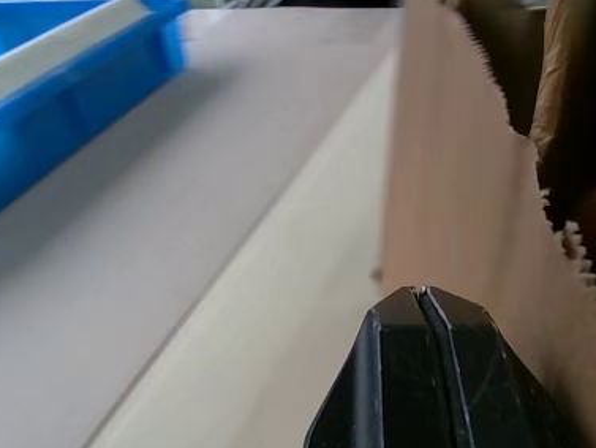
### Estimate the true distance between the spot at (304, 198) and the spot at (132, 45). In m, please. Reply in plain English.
They're about 0.222 metres apart.

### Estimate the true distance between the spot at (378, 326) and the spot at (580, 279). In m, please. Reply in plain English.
They're about 0.024 metres apart.

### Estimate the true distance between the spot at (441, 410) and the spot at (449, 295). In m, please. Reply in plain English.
They're about 0.023 metres apart.

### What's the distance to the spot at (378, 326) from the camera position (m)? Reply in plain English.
I'd estimate 0.073 metres.

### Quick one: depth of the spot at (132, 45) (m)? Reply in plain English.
Close to 0.507 metres.

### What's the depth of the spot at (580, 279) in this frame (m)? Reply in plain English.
0.069 metres or so.

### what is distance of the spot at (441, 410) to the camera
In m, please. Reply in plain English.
Looks like 0.060 metres.

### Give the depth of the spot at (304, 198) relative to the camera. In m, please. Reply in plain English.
Its depth is about 0.373 metres.

